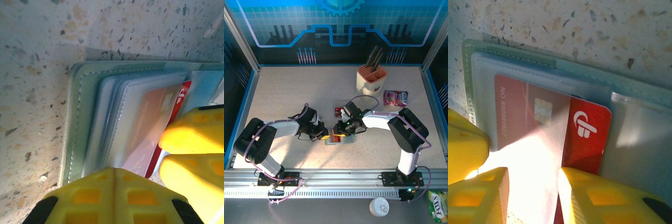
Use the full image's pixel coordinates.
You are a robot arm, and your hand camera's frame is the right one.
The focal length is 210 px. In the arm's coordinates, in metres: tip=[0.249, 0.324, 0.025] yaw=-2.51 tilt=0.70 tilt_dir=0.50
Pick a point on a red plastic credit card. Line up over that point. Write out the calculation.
Red plastic credit card: pixel (589, 130)
Where the gripper would land: (545, 168)
Error right in the image: about 0.020 m
Error up in the image: about 0.027 m
Image right, in the arm's axes = (cos(yaw), sin(yaw)) = (cos(-2.51), sin(-2.51)) = (-0.807, -0.590)
Image up, in the arm's axes = (-sin(yaw), cos(yaw)) = (0.590, -0.807)
Move = error right * image right + error up * image up = 0.020 * (-0.807, -0.590) + 0.027 * (0.590, -0.807) = (0.000, -0.034) m
New position = tip + move = (0.249, 0.324) + (0.000, -0.034) = (0.249, 0.290) m
Length of the move = sqrt(0.000^2 + (-0.034)^2) = 0.034 m
Lined up before the move (within 0.02 m)? 0.034 >= 0.02, so no
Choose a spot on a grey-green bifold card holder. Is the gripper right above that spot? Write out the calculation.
Grey-green bifold card holder: pixel (510, 53)
Where the gripper would land: (545, 168)
Error right in the image: about -0.027 m
Error up in the image: about 0.051 m
Image right, in the arm's axes = (cos(yaw), sin(yaw)) = (cos(-2.51), sin(-2.51)) = (-0.807, -0.590)
Image up, in the arm's axes = (-sin(yaw), cos(yaw)) = (0.590, -0.807)
Move = error right * image right + error up * image up = -0.027 * (-0.807, -0.590) + 0.051 * (0.590, -0.807) = (0.052, -0.025) m
New position = tip + move = (0.249, 0.324) + (0.052, -0.025) = (0.301, 0.299) m
Length of the move = sqrt(0.052^2 + (-0.025)^2) = 0.058 m
Lined up (within 0.02 m)? 0.058 >= 0.02, so no
